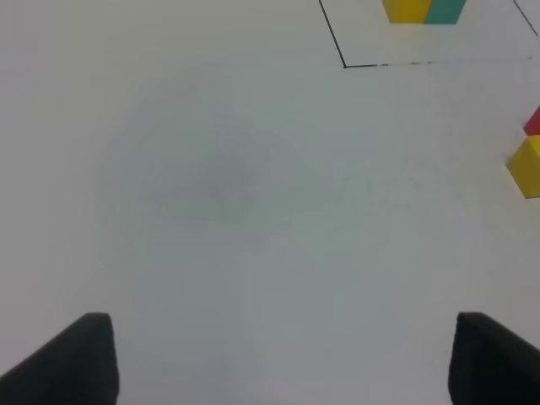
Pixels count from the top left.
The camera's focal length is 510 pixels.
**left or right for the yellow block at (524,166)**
That's right.

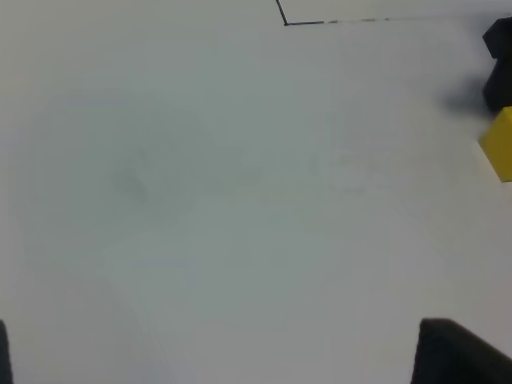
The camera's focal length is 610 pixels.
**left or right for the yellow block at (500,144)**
That's right.

